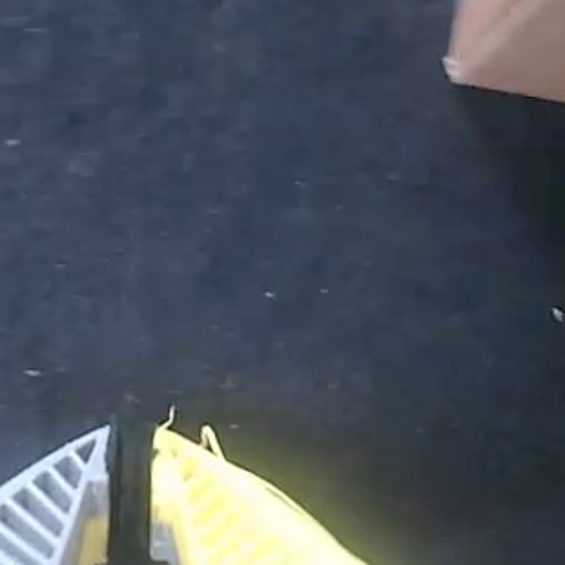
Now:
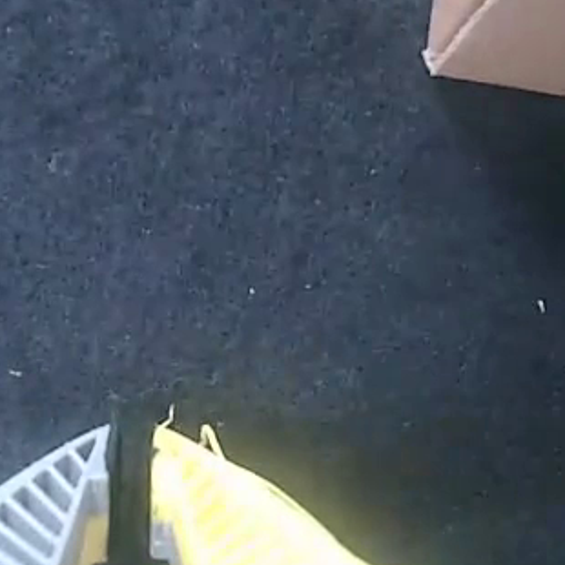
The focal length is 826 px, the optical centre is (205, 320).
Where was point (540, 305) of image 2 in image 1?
[556, 313]
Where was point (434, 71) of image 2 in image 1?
[455, 79]
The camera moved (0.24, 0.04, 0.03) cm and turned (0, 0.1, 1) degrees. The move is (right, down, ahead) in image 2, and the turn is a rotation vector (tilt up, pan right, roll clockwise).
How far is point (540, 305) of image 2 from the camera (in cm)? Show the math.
Match in image 1: (556, 313)
Lens distortion: small
With the camera's turn undone = (556, 313) rotated by (0, -0.1, -1) degrees = (554, 307)
Shift in x = 554 − 540 = 14 px
Pixels from centre = 554 − 205 = 349 px
Depth = (focal length × move right − pixels from centre × move ahead) ÷ shift = (826 × 0.24 − 349 × 0.03) ÷ 14 = (198.24 − 10.47) ÷ 14 = 187.77 ÷ 14 = 13.4 cm
